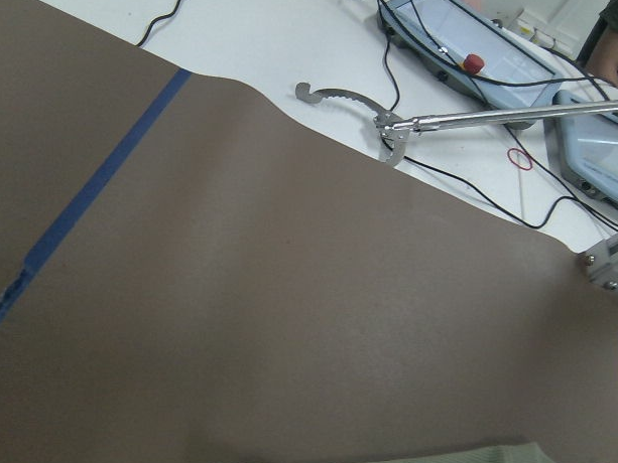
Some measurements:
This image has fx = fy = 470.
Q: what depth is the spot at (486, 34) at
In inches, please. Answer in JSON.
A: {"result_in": 31.9}
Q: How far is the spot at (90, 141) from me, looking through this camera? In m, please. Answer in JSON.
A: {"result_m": 0.293}
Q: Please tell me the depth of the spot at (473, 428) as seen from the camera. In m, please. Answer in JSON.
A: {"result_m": 0.274}
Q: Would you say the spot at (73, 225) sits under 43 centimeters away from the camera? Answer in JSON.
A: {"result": true}
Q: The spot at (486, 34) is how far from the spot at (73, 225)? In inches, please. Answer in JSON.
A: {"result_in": 30.6}
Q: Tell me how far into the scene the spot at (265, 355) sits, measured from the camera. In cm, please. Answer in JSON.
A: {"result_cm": 25.3}
